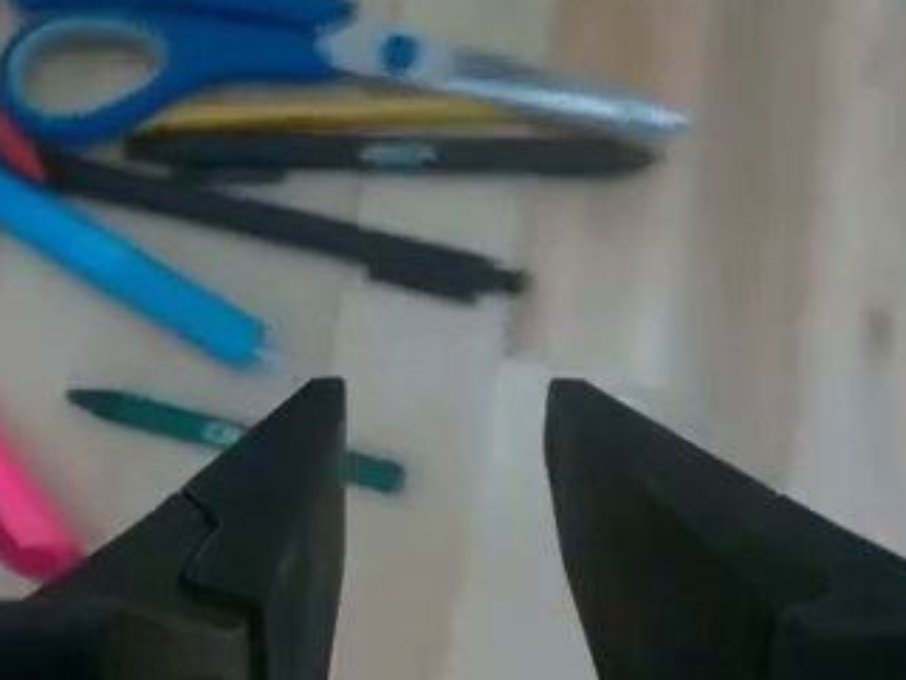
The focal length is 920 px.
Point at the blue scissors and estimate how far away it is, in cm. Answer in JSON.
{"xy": [235, 26], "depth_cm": 25.0}
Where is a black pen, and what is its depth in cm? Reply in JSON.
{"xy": [241, 153], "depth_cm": 24.6}
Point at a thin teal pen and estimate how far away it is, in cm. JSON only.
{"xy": [148, 416], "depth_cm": 23.4}
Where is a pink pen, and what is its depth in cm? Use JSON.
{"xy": [9, 514], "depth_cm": 22.1}
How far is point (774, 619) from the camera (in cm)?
5.8
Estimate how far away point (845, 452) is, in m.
0.239
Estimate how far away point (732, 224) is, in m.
0.252
